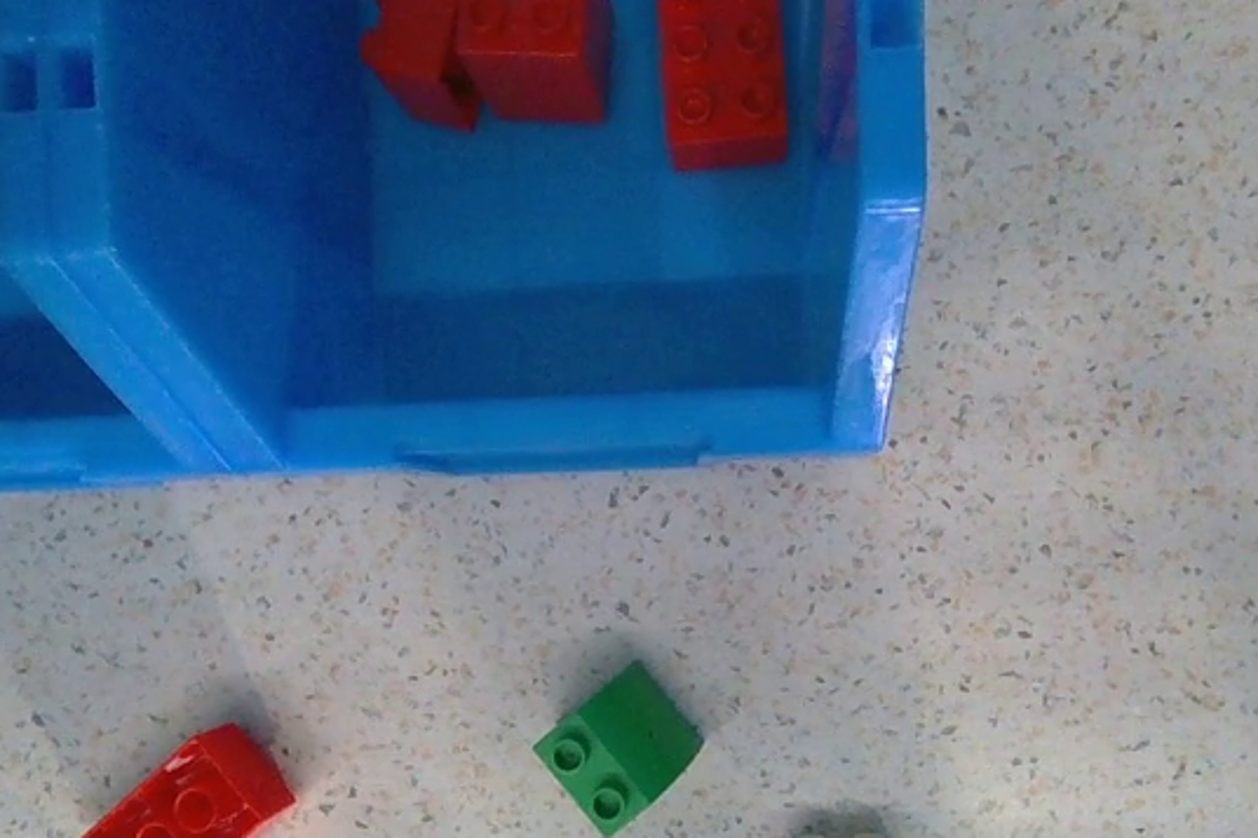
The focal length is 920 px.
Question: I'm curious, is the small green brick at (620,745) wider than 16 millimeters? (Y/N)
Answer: Y

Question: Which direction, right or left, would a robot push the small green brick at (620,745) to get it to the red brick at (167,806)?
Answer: left

